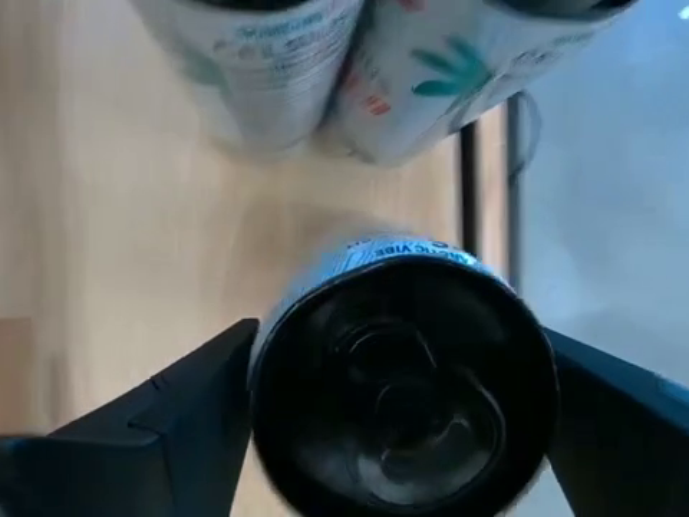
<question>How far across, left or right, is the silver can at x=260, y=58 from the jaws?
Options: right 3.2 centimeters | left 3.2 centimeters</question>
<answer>left 3.2 centimeters</answer>
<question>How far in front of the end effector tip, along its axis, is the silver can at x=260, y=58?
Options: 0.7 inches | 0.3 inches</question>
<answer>0.7 inches</answer>
